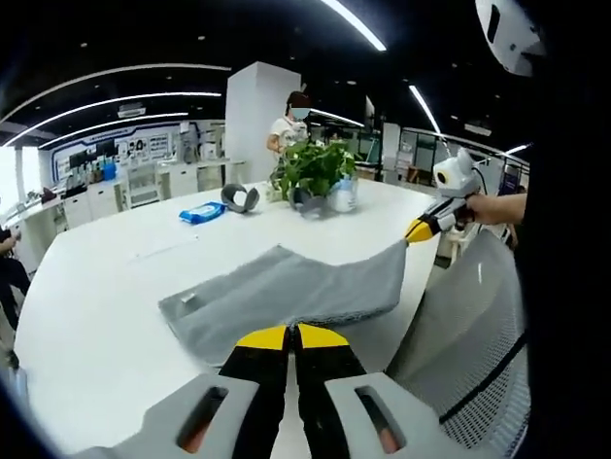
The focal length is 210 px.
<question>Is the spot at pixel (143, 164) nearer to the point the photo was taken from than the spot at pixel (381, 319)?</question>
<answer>no</answer>
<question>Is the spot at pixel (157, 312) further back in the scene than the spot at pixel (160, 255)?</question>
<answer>no</answer>
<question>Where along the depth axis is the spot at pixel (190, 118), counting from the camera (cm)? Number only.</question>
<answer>509.2</answer>
